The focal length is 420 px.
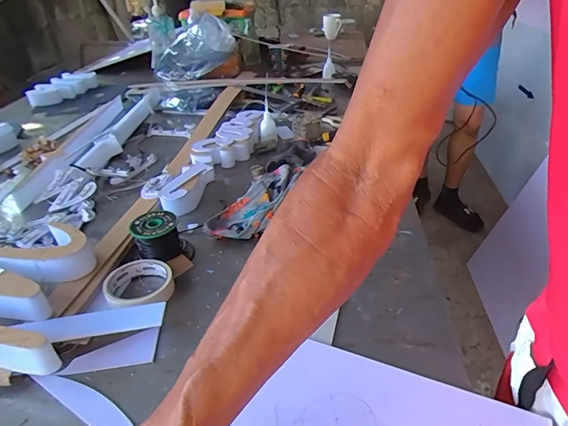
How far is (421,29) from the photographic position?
0.758ft

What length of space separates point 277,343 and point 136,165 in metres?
0.78

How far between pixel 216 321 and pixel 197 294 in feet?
1.04

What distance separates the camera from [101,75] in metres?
1.59

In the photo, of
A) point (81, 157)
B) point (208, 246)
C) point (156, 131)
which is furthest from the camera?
point (156, 131)

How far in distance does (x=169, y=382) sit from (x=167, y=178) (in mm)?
459

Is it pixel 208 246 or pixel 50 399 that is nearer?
pixel 50 399

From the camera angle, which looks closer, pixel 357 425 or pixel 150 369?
pixel 357 425

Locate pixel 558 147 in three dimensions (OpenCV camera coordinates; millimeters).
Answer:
(157, -37, 229)

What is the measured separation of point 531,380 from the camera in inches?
15.24

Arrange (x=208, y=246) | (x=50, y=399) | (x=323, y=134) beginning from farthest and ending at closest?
(x=323, y=134)
(x=208, y=246)
(x=50, y=399)

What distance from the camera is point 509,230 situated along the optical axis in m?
1.56

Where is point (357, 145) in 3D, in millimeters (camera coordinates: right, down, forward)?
(51, -47, 285)

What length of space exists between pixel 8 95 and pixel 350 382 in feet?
7.97

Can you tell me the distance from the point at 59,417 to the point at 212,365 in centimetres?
29.1

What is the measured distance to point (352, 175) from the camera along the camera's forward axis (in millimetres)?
292

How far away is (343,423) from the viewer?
40.9 cm

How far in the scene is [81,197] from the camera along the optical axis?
80.1 cm

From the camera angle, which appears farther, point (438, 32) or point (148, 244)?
point (148, 244)

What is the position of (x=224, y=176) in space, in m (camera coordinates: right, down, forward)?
(-0.127, -0.080, 0.911)

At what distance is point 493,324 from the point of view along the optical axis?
1396mm

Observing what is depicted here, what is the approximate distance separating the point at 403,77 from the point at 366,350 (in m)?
0.34

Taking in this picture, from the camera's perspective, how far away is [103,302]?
56.3 centimetres
